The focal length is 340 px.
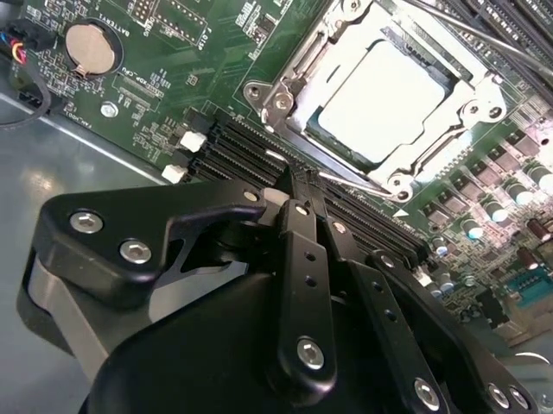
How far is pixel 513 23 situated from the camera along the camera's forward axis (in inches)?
5.21

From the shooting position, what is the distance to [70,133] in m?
0.162

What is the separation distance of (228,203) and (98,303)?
0.045 meters

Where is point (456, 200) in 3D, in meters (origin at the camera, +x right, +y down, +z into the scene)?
(0.092, -0.003, 0.173)

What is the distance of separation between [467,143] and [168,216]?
145mm

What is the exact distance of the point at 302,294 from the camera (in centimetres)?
7.7

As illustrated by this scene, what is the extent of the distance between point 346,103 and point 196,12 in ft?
0.233

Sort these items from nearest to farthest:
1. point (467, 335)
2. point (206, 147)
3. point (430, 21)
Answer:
point (467, 335) → point (430, 21) → point (206, 147)

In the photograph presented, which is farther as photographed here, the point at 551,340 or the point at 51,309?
the point at 551,340

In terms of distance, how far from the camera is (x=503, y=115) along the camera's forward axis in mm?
152

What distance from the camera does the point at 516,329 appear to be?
0.202 meters

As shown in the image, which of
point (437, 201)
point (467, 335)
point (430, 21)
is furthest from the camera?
point (437, 201)

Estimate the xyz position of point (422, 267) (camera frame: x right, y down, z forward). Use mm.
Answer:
(84, 36, 194)

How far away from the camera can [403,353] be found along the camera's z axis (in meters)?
0.072

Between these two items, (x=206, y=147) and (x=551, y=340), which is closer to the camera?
(x=206, y=147)

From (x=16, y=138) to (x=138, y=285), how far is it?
0.136m

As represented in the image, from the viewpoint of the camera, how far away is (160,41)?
143 millimetres

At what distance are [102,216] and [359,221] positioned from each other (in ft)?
0.472

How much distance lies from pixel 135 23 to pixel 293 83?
69 millimetres

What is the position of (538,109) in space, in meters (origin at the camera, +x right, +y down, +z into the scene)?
(0.118, -0.043, 0.152)

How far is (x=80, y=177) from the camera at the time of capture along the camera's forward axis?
6.59 inches

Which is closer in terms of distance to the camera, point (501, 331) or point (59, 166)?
point (59, 166)

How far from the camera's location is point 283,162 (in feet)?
0.564
